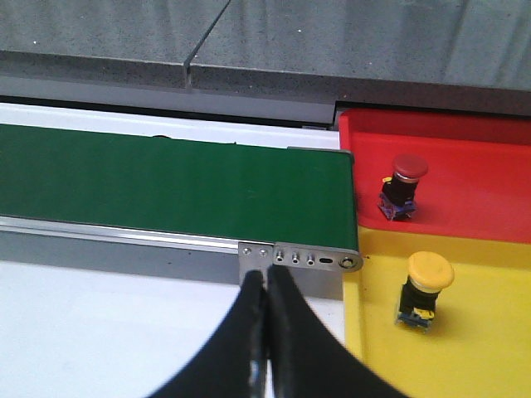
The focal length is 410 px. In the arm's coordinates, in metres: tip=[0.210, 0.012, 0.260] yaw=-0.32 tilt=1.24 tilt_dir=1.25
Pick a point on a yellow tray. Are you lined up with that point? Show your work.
Yellow tray: at (474, 351)
Spot straight below the gripper: below the picture
Offset right in the picture ≈ 0.180 m
Offset up in the picture ≈ 0.123 m
Picture right, in the arm's axes = (cos(yaw), sin(yaw)) = (cos(-0.32), sin(-0.32)) = (0.949, -0.315)
Picture up, in the arm's axes = (-sin(yaw), cos(yaw)) = (0.315, 0.949)
Move = offset right × picture right + offset up × picture up = 0.180 × (0.949, -0.315) + 0.123 × (0.315, 0.949) = (0.210, 0.060) m
Goal = tip + move = (0.210, 0.012) + (0.210, 0.060) = (0.420, 0.072) m
Length of the move = √(0.210² + 0.060²) = 0.218 m
Lined up (within 0.02 m)? 0.218 ≥ 0.02, so no
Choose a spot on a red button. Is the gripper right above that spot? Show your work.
Red button: at (408, 165)
Spot straight below the gripper: below the picture
Offset right in the picture ≈ 0.151 m
Offset up in the picture ≈ 0.292 m
Picture right, in the arm's axes = (cos(yaw), sin(yaw)) = (cos(-0.32), sin(-0.32)) = (0.949, -0.315)
Picture up, in the arm's axes = (-sin(yaw), cos(yaw)) = (0.315, 0.949)
Move = offset right × picture right + offset up × picture up = 0.151 × (0.949, -0.315) + 0.292 × (0.315, 0.949) = (0.235, 0.230) m
Goal = tip + move = (0.210, 0.012) + (0.235, 0.230) = (0.445, 0.242) m
Length of the move = √(0.235² + 0.230²) = 0.329 m
Lined up (within 0.02 m)? 0.329 ≥ 0.02, so no
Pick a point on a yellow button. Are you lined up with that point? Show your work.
Yellow button: at (430, 269)
Spot straight below the gripper: below the picture
Offset right in the picture ≈ 0.132 m
Offset up in the picture ≈ 0.153 m
Picture right, in the arm's axes = (cos(yaw), sin(yaw)) = (cos(-0.32), sin(-0.32)) = (0.949, -0.315)
Picture up, in the arm's axes = (-sin(yaw), cos(yaw)) = (0.315, 0.949)
Move = offset right × picture right + offset up × picture up = 0.132 × (0.949, -0.315) + 0.153 × (0.315, 0.949) = (0.173, 0.104) m
Goal = tip + move = (0.210, 0.012) + (0.173, 0.104) = (0.383, 0.116) m
Length of the move = √(0.173² + 0.104²) = 0.202 m
Lined up (within 0.02 m)? 0.202 ≥ 0.02, so no
